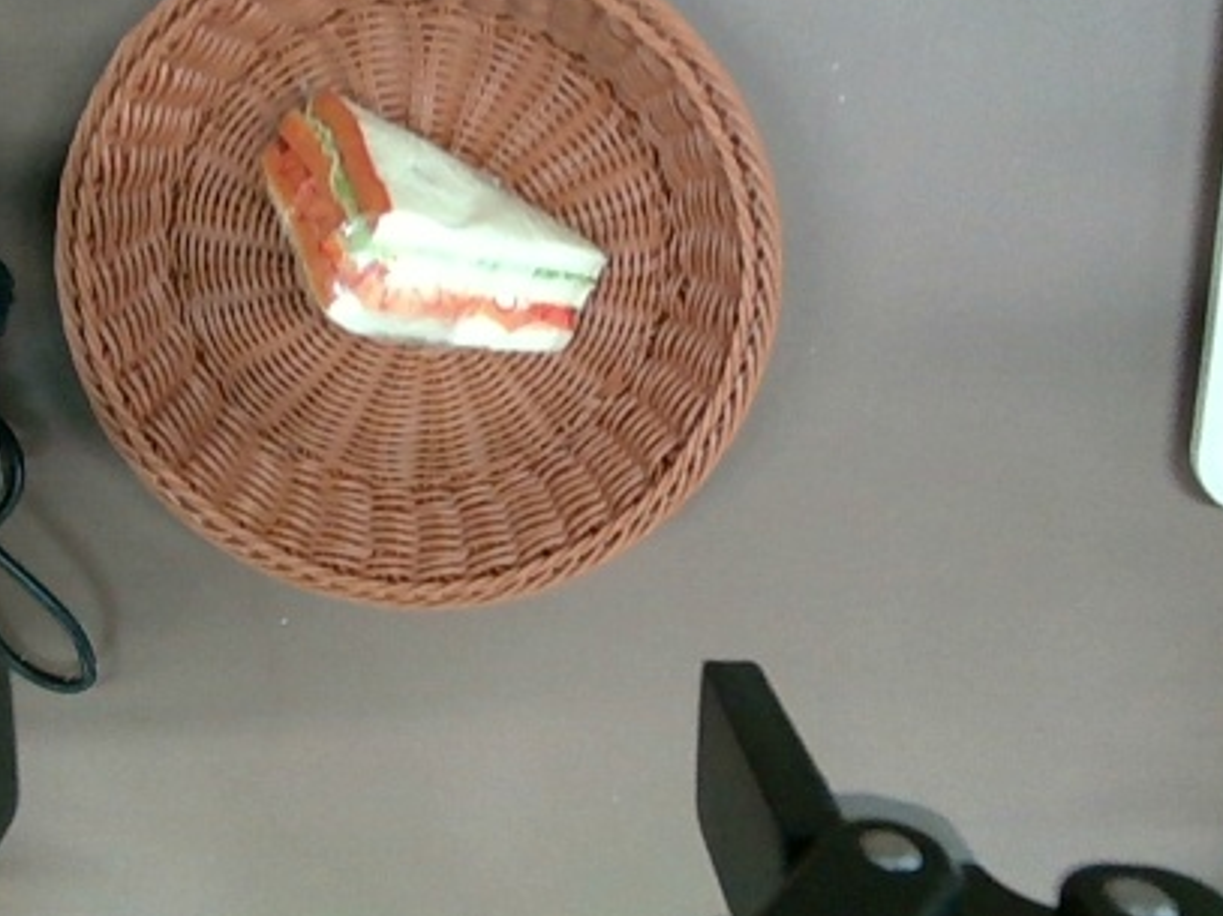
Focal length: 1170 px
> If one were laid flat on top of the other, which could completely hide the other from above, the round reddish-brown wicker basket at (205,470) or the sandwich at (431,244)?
the round reddish-brown wicker basket
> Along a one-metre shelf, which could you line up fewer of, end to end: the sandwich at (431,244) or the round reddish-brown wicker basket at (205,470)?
the round reddish-brown wicker basket
